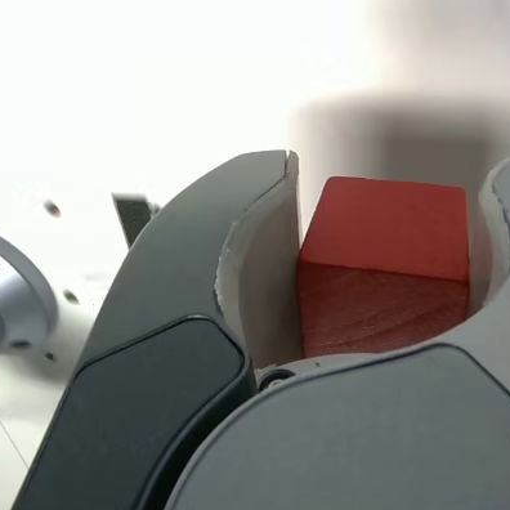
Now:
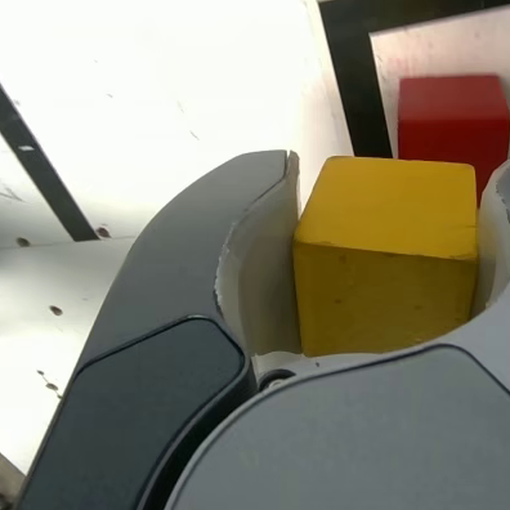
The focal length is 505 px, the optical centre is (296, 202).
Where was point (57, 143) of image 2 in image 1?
hidden
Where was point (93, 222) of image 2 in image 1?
hidden
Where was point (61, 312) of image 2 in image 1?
hidden
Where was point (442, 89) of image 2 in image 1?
out of view
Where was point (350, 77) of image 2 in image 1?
hidden
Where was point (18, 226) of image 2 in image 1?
hidden
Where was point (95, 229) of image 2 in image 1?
hidden
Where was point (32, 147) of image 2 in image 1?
hidden
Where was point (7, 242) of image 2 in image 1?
hidden
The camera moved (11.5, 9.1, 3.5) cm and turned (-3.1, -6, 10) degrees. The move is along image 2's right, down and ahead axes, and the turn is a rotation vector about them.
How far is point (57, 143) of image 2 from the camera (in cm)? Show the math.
In image 1: hidden, so can't triangulate
Depth ≈ 27.4 cm
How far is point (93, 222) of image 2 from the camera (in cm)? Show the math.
In image 1: hidden, so can't triangulate
Depth ≈ 30.6 cm
